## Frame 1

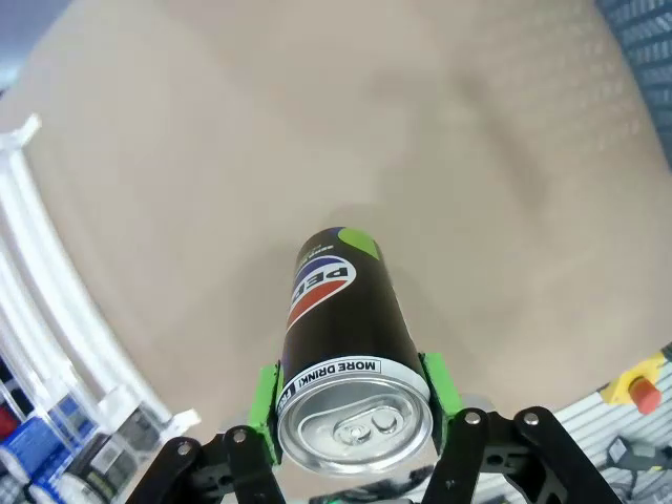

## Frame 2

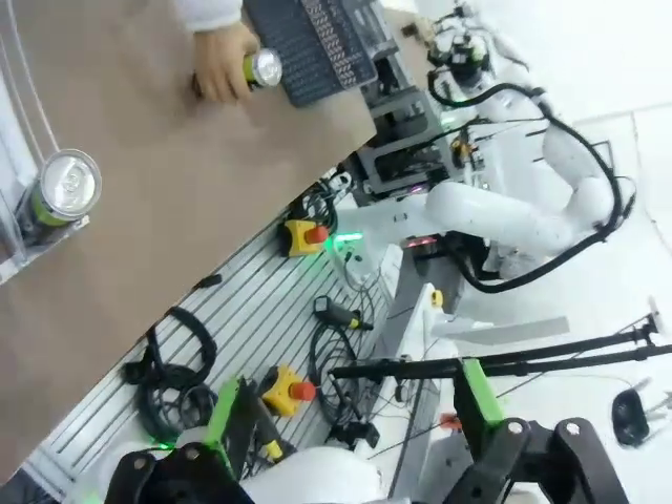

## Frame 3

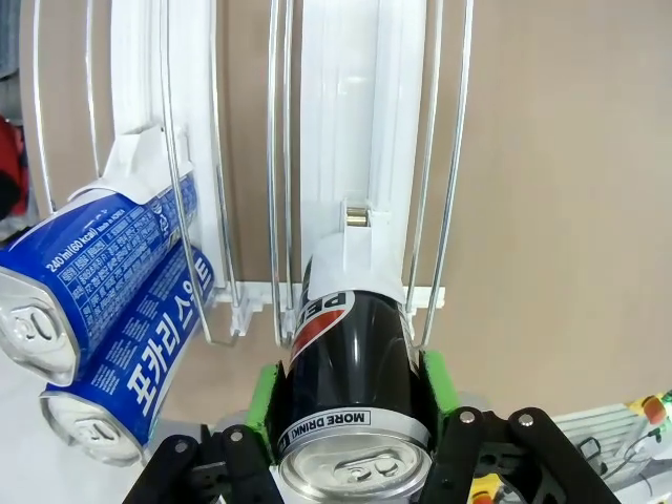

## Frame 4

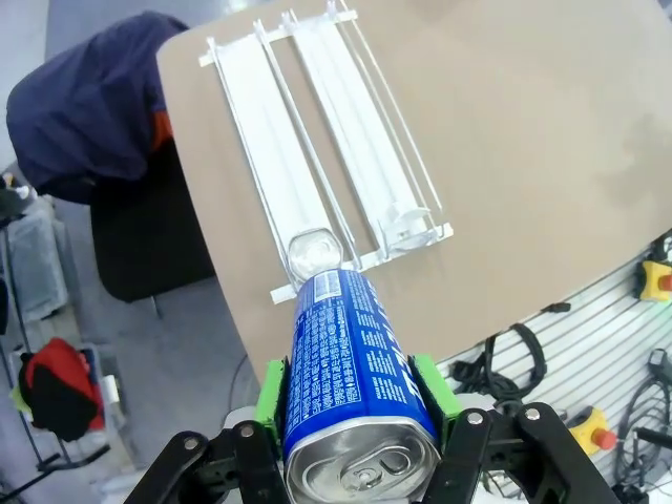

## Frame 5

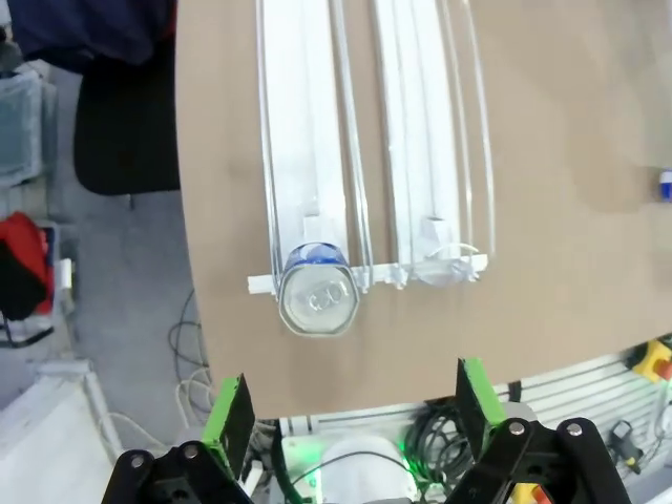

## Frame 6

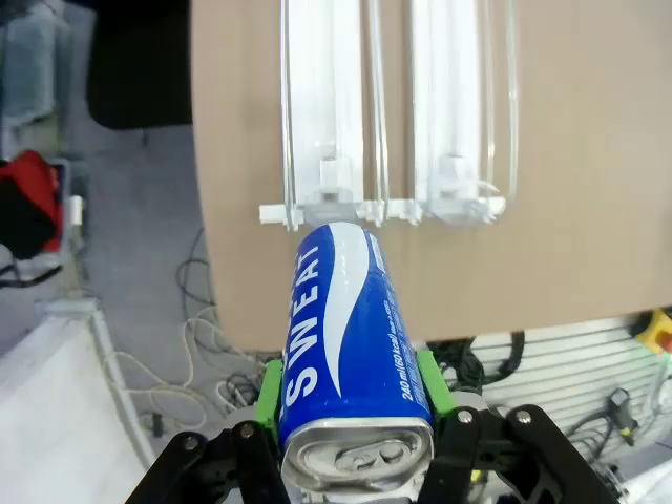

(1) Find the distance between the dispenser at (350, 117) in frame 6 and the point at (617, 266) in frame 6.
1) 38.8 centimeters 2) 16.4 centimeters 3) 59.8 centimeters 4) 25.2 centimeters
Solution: 1
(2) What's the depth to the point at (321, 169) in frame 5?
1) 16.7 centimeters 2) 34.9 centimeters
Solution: 2
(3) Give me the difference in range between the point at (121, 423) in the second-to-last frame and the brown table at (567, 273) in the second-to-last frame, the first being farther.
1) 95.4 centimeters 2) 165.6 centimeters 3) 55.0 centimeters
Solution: 1
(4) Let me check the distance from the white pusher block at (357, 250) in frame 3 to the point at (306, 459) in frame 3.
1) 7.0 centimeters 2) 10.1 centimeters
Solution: 2
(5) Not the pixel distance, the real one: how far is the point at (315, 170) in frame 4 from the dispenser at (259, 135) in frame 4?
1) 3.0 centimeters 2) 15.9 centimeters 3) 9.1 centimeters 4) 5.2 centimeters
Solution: 3
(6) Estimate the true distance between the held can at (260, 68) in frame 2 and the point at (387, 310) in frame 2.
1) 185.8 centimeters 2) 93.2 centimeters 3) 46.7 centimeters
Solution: 2
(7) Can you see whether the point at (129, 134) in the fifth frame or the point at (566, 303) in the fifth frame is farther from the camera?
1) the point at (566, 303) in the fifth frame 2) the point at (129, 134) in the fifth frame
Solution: 2
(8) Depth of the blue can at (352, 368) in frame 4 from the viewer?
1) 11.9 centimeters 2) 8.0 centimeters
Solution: 1
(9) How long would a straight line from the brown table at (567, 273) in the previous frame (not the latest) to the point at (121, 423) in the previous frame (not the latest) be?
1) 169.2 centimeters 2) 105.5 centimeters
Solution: 1
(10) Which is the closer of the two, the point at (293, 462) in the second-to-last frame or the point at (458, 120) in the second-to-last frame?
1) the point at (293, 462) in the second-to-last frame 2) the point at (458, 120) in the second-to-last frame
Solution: 2
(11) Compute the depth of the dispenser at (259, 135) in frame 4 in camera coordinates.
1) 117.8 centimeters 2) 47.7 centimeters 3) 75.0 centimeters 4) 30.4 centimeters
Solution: 2
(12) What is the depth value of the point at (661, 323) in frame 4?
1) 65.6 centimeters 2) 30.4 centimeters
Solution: 1
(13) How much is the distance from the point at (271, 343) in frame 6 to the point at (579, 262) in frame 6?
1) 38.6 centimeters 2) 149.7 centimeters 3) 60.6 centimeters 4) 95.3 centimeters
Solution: 1
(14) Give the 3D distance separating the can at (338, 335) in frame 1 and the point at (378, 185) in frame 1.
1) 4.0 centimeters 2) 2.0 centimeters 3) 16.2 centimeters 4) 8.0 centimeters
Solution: 3
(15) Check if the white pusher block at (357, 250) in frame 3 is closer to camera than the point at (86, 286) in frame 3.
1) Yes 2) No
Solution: 2
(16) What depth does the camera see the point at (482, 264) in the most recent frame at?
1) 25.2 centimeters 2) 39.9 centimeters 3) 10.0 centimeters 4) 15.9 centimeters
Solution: 2
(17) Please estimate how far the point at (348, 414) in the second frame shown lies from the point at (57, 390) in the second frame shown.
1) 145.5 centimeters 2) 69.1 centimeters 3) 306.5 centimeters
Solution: 2
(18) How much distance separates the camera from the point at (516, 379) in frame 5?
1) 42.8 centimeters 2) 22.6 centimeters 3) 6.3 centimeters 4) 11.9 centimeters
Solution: 1
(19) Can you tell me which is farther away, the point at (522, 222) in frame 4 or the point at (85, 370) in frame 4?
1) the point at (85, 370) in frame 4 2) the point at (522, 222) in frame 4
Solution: 1
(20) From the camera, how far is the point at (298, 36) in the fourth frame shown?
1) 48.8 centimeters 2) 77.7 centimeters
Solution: 1
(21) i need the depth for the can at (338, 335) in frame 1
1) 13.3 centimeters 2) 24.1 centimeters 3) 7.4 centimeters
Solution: 1
